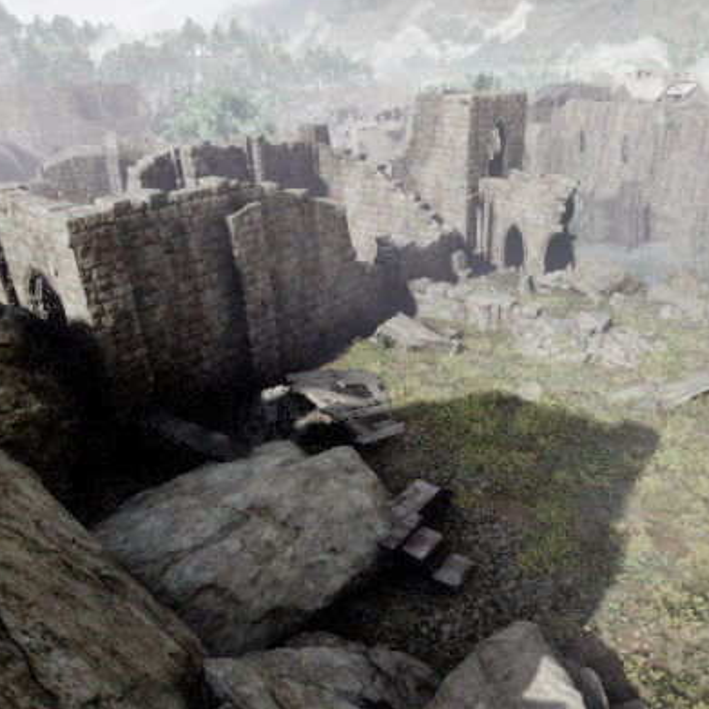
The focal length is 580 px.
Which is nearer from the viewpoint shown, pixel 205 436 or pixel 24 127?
pixel 205 436

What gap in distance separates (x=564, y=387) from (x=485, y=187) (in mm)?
18585

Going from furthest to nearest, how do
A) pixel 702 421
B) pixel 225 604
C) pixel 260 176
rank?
1. pixel 260 176
2. pixel 702 421
3. pixel 225 604

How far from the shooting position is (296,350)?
24.0m

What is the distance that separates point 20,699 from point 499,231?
3349 cm

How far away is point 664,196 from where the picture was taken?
53890mm

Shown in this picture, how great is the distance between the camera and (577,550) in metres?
12.6

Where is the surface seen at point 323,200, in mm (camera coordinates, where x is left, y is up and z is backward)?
(1077, 6210, -23934)

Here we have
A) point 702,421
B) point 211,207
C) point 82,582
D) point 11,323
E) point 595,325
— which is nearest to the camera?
point 82,582

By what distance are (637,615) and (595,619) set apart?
2.78 feet

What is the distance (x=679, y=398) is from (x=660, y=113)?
70.5m

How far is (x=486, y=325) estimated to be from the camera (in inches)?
1004

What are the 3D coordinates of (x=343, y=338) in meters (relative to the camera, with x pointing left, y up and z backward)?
(0.32, 0.71, -26.24)

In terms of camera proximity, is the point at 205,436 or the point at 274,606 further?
the point at 205,436

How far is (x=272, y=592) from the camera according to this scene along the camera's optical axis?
1198cm

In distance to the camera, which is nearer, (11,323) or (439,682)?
(439,682)

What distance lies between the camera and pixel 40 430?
594 inches

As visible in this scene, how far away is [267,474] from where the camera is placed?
46.7ft

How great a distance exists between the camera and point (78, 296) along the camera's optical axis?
1682 centimetres

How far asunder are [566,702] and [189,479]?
1023 centimetres

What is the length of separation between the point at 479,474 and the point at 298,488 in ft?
17.5

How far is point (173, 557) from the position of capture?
12.5 meters

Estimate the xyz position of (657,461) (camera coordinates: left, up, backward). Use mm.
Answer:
(-8598, -3034, -15333)
